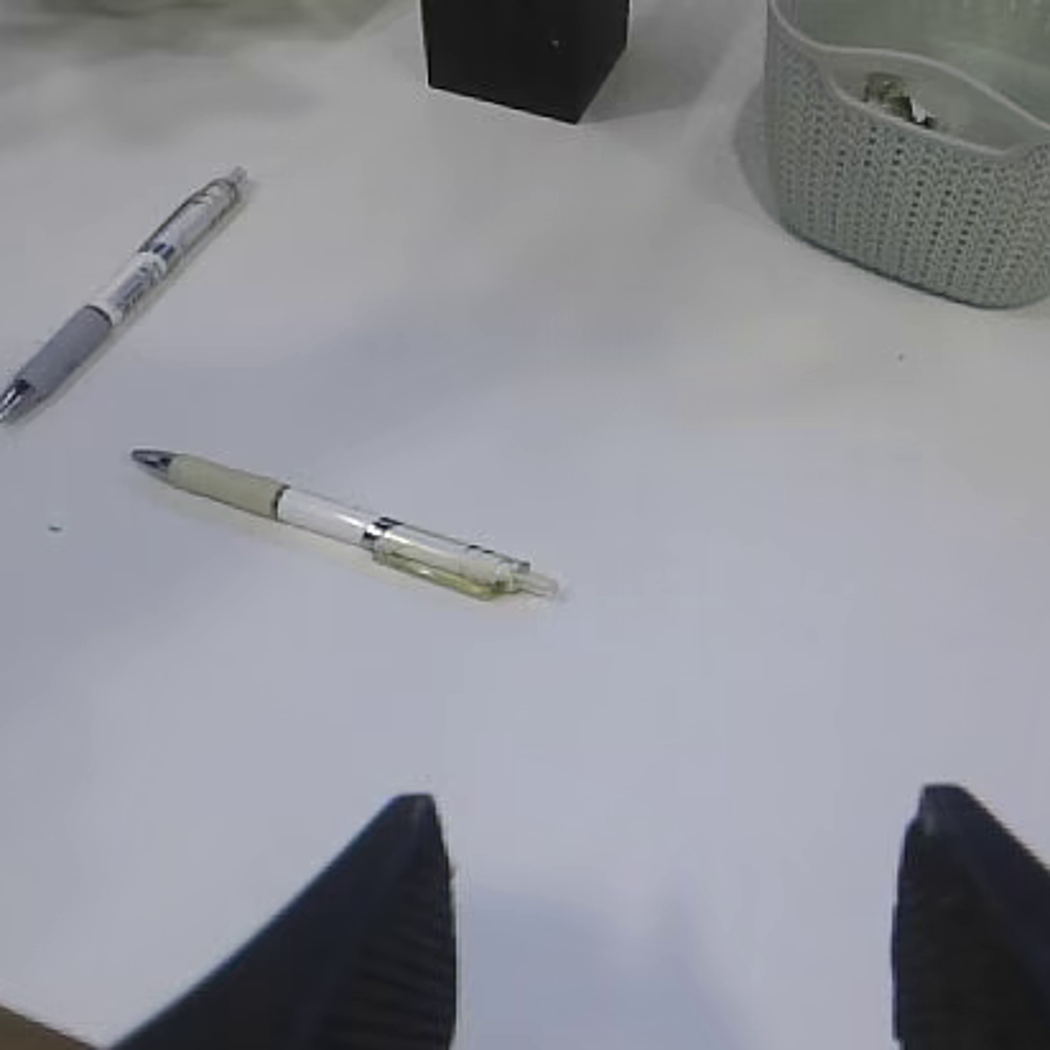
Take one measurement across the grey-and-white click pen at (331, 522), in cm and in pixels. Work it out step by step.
Physical span ≈ 14.7 cm
Edges: (134, 457), (548, 595)
Span in pixels = √((548 − 134)² + (595 − 457)²) = 436 px
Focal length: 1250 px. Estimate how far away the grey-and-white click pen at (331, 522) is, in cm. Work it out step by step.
Depth = focal length × physical span ÷ span in pixels = 1250 × 14.7 ÷ 436 = 42.1 cm
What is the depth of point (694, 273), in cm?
50.2
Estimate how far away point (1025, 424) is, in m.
0.465
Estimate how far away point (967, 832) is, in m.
0.105
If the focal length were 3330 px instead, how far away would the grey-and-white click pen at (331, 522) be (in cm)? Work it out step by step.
Depth = focal length × physical span ÷ span in pixels = 3330 × 14.7 ÷ 436 = 112.3 cm
